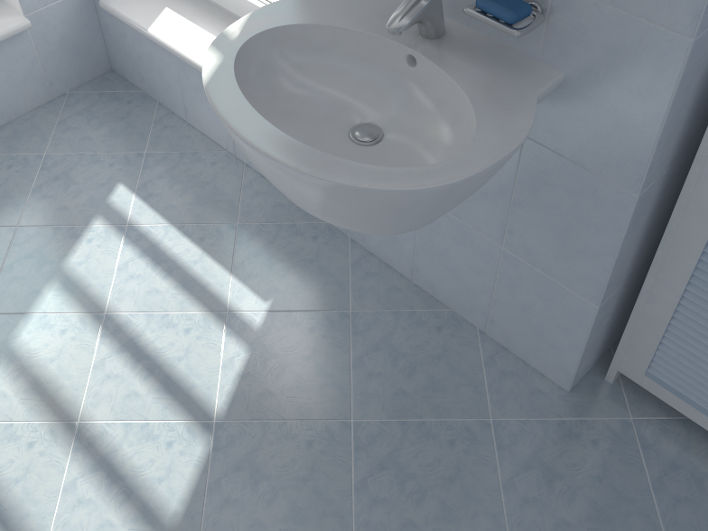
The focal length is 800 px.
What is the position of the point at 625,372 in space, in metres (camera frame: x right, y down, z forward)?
(0.65, 0.25, 1.95)

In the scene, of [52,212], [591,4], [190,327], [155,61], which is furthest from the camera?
[155,61]

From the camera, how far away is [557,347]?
1923 mm

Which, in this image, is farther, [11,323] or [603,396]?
[11,323]

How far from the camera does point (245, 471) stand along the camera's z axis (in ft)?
6.08

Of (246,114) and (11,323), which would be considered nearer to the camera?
(246,114)

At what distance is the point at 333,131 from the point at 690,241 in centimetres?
73

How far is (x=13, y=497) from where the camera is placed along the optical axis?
71.3 inches

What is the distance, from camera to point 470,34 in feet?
5.03

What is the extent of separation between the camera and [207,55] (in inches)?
58.9

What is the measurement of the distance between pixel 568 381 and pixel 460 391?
0.26 m

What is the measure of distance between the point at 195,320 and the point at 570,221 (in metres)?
1.02

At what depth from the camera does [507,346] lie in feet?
6.80

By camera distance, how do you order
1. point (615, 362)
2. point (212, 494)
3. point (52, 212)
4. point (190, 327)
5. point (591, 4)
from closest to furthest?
1. point (591, 4)
2. point (212, 494)
3. point (615, 362)
4. point (190, 327)
5. point (52, 212)

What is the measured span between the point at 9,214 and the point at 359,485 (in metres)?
1.38

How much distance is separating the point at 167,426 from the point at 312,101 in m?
0.87

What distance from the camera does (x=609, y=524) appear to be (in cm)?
178

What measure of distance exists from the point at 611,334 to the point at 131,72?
6.04 feet

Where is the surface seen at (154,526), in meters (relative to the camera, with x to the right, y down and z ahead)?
(-0.44, 0.57, 1.77)

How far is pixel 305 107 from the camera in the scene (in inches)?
62.8

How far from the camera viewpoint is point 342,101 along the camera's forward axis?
161cm

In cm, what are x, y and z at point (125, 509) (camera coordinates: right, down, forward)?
(-51, 55, 179)

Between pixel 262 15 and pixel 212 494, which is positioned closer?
pixel 262 15
